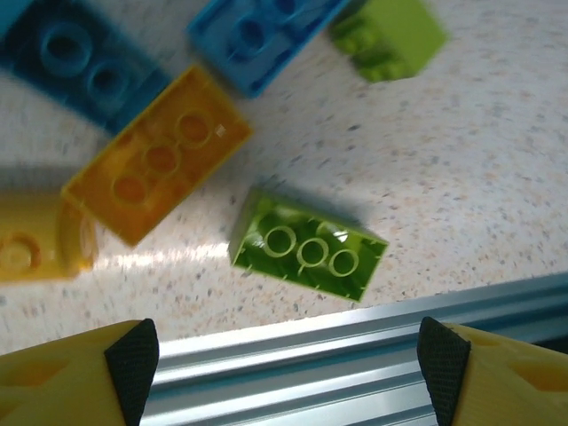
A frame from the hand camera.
Q1. In this view, is the blue brick @ [59, 46] located to the left of the fingertips?
A. No
B. Yes
A1. B

Q2. Tell me the move, in the camera's own directions (left/right, up/down, forward/back), that brings the blue brick @ [59, 46] to where the lime green brick @ [285, 240] is.
A. left 7 cm, then down 6 cm, then forward 4 cm
B. right 7 cm, then down 6 cm, then forward 4 cm
C. left 7 cm, then up 6 cm, then forward 4 cm
D. right 7 cm, then up 6 cm, then forward 4 cm
A2. B

